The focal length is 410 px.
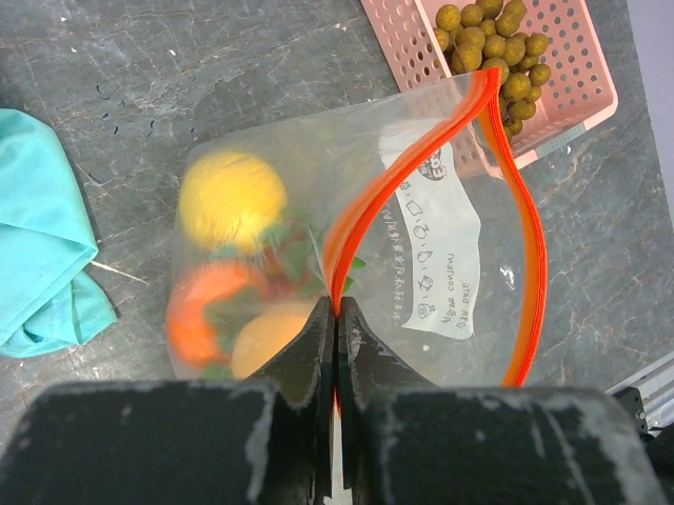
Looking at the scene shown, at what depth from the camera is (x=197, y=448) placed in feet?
0.099

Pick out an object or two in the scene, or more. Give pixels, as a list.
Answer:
- red zipper [527,242]
- yellow lemon [232,200]

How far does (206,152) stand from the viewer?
1.103ft

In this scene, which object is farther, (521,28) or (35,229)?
(521,28)

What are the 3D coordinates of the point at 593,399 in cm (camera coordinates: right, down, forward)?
(2.0, 1.2, 3.3)

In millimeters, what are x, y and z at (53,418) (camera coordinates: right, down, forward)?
(-23, 13, 32)

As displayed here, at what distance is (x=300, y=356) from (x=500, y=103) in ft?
1.391

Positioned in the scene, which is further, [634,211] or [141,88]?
[634,211]

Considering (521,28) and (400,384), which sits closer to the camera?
(400,384)

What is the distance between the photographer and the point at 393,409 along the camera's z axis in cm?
3.2

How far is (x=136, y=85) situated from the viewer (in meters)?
0.334

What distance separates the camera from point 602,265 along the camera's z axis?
0.545 meters

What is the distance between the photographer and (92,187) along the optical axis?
1.048 feet

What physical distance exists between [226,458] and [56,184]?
1.110 feet

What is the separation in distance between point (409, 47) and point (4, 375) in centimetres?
42.4

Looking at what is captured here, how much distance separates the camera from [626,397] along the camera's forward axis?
53.9cm

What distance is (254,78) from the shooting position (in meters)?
0.372

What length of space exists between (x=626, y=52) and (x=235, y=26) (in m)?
0.551
